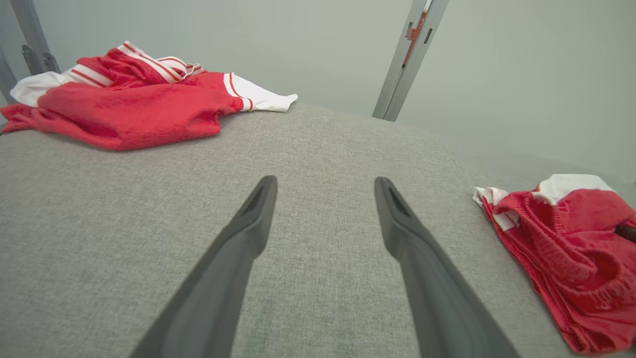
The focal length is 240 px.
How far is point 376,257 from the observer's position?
19.0 centimetres

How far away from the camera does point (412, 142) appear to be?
35.9 cm

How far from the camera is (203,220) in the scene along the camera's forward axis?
186 millimetres

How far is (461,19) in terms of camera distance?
1.866ft

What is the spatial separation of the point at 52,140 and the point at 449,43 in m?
0.766

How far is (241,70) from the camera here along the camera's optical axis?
2.218 feet

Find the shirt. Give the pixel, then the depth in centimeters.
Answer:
[129,99], 23.3 centimeters

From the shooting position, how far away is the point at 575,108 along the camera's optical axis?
67.5 centimetres

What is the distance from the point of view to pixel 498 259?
21.1 cm

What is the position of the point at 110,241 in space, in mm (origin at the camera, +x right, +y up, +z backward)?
(-142, -50, -161)

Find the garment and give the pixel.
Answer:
(572, 239)

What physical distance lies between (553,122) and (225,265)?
99.6 cm

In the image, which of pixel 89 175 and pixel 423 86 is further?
pixel 423 86

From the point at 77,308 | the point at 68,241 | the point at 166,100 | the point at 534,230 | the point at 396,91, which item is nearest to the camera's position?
the point at 77,308

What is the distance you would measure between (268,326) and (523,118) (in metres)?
0.896

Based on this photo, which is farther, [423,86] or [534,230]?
[423,86]

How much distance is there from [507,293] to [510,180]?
19.9cm

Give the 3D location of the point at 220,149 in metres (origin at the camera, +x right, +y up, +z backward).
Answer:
(-0.102, 0.022, -0.255)

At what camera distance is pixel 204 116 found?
25.8cm
